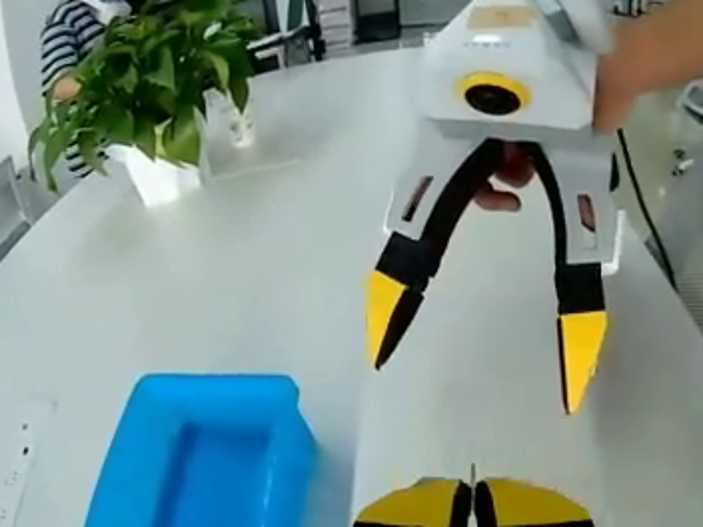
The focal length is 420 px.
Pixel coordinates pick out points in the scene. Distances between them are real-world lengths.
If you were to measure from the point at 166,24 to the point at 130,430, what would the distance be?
0.56 metres

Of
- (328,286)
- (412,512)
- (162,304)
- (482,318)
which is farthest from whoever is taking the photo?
(162,304)

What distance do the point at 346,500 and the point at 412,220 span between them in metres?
0.16

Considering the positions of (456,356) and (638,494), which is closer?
(638,494)

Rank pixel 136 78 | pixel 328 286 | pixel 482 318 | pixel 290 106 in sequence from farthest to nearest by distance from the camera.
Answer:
pixel 290 106 → pixel 136 78 → pixel 328 286 → pixel 482 318

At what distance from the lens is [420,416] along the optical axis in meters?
0.25

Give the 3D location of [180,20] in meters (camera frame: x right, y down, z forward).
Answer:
(-0.281, -0.354, 0.523)

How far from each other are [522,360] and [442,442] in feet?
0.27

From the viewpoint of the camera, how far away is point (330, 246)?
425mm

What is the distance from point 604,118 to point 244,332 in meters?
0.31

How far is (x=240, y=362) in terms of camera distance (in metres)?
0.32

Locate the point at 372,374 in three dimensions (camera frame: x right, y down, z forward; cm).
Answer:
(1.3, 7.5, 28.2)

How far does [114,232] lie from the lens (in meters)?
0.61

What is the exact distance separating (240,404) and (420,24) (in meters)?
6.18

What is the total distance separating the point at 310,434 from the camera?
24.0cm

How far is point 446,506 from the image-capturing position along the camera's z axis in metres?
0.09

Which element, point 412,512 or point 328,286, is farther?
point 328,286

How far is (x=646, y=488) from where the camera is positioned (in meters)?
0.16

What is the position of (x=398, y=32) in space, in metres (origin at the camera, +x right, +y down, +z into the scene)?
(0.475, -3.294, 5.402)

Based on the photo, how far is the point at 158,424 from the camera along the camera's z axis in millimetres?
253

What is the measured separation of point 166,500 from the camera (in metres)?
0.23

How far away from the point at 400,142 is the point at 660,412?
1.734 feet

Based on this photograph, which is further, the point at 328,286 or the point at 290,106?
the point at 290,106
